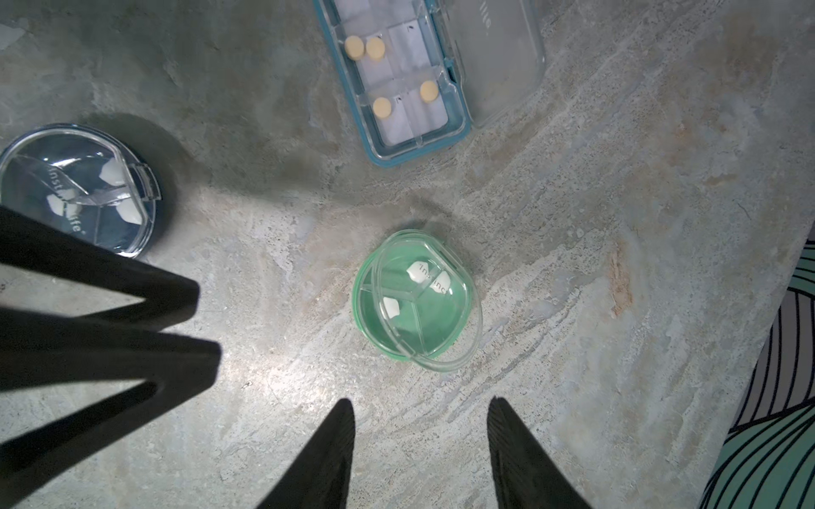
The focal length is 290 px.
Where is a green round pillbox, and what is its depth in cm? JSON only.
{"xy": [410, 304], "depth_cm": 18.6}
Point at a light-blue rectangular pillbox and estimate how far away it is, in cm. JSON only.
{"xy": [410, 88], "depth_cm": 18.2}
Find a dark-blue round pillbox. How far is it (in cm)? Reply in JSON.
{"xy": [79, 190], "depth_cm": 15.6}
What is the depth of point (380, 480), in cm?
21.1
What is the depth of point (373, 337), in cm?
18.2
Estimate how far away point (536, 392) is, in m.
0.23
